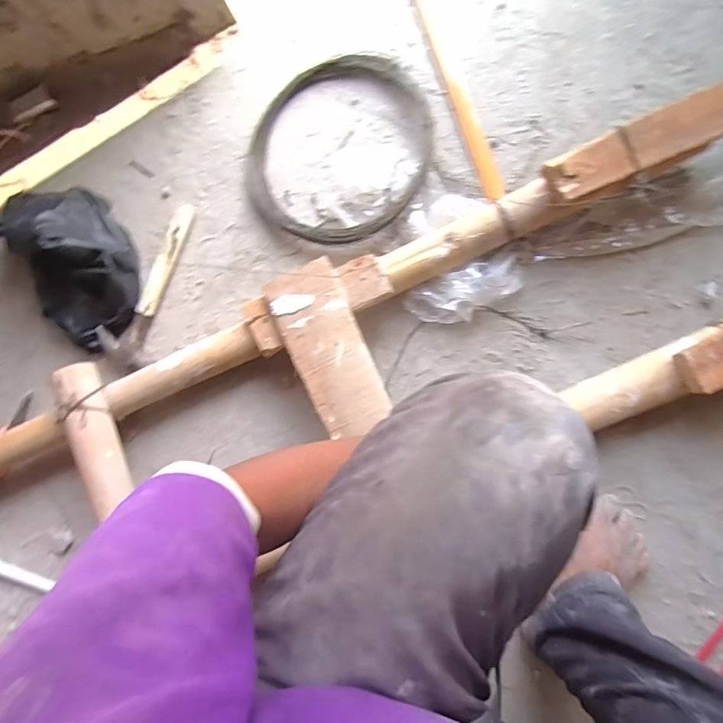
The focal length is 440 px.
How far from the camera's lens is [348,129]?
0.67 meters

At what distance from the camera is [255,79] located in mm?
673

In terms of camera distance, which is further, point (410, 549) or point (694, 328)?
point (694, 328)

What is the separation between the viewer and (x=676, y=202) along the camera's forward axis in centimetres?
59.1

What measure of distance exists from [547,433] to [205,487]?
227 mm

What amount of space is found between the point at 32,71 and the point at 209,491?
0.76 meters

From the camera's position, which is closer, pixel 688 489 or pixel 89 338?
pixel 688 489

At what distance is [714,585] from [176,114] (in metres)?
1.05

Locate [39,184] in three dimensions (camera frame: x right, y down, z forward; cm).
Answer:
(-52.8, -29.0, 71.7)

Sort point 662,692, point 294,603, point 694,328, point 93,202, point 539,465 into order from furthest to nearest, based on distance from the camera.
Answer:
point 93,202 → point 694,328 → point 662,692 → point 294,603 → point 539,465

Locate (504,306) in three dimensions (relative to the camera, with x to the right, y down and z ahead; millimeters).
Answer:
(205, -79, 628)

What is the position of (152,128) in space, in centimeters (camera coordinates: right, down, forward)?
(-34.1, -38.0, 71.4)

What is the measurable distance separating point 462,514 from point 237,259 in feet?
1.87

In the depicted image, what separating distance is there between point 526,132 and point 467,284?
0.808 feet

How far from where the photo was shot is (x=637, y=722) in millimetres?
380

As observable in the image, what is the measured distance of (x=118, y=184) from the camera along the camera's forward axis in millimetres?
721

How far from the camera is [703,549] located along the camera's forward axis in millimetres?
586

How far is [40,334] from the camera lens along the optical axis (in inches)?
30.78

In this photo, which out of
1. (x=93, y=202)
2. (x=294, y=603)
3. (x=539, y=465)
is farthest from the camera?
(x=93, y=202)

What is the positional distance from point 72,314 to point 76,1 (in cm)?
43.5

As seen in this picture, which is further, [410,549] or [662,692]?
[662,692]

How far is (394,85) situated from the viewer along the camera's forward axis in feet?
2.11

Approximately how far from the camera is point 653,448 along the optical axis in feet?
1.97
